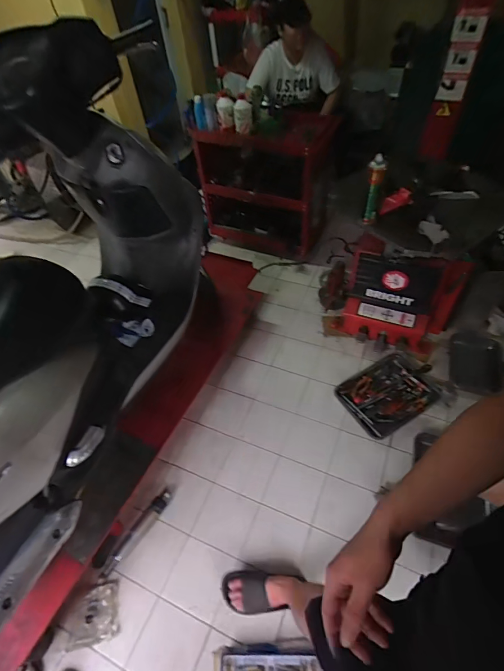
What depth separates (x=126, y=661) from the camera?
1.16 m

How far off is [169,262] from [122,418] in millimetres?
623

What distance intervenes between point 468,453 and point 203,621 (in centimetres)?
119.0

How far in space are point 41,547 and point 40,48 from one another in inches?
47.37

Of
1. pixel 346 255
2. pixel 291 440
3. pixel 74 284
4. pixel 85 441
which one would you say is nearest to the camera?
pixel 85 441

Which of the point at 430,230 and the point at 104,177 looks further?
the point at 430,230

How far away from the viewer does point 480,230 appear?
1.28m

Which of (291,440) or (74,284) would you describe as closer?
(74,284)

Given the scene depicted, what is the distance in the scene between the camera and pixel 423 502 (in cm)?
44.6

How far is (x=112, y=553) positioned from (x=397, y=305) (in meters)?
1.53

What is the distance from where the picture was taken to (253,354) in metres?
1.92

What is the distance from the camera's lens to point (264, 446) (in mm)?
1587

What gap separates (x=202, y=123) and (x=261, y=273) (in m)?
0.89

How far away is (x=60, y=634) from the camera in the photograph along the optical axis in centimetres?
119.4

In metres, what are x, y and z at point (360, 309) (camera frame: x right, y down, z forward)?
(0.506, -0.122, 1.708)

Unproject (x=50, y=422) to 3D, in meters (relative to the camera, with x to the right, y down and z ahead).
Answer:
(-0.509, 0.219, 0.922)

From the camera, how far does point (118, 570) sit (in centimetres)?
130.3

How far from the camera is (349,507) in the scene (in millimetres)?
1389

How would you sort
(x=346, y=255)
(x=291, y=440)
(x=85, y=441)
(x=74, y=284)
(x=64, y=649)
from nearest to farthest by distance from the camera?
1. (x=85, y=441)
2. (x=74, y=284)
3. (x=64, y=649)
4. (x=291, y=440)
5. (x=346, y=255)

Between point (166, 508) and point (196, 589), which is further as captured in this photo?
point (166, 508)

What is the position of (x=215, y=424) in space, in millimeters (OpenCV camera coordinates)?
(-168, 406, 1664)

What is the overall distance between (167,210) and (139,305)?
0.37 meters

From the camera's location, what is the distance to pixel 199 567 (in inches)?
51.71
